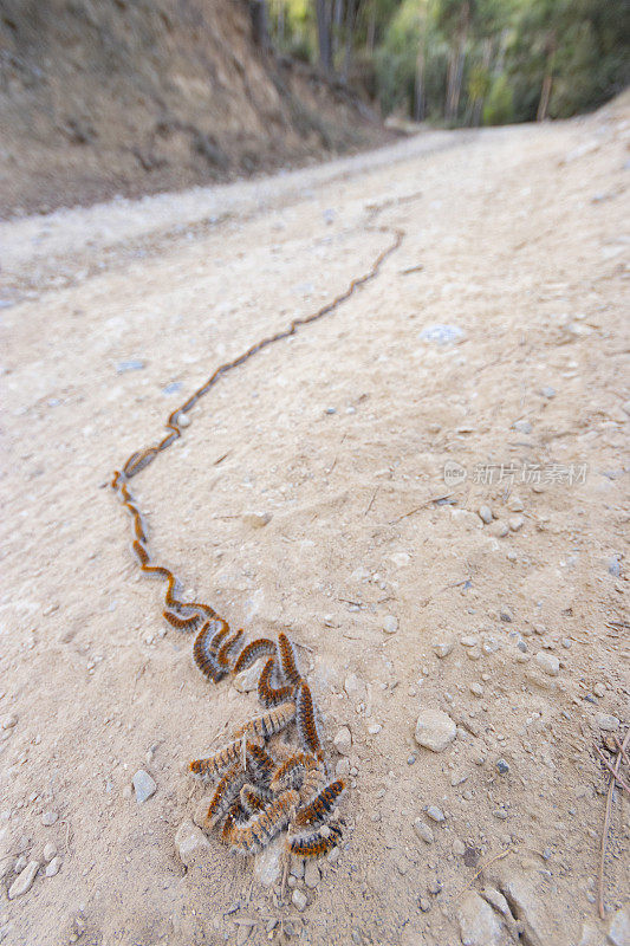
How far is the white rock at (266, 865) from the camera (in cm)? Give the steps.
Edge pixels: (274, 840), (270, 887)
Real span: about 2.0 cm
Apparent span = sqrt((274 - 270)^2 + (887 - 840)^2) = 47 px
Focal length: about 550 px
Depth = focal length * real span / apparent span = 550 * 2.0 / 47 = 23.4 cm
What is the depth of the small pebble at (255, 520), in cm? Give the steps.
Edge pixels: (242, 518), (271, 518)
Real span: about 2.0 cm
Apparent span = 271 - 242 = 29 px
Depth = focal length * real span / apparent span = 550 * 2.0 / 29 = 37.9 cm
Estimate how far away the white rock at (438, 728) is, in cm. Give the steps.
Edge pixels: (435, 709), (435, 752)
Real span: about 2.0 cm
Apparent span = 752 - 709 = 43 px
Depth = focal length * real span / apparent span = 550 * 2.0 / 43 = 25.6 cm
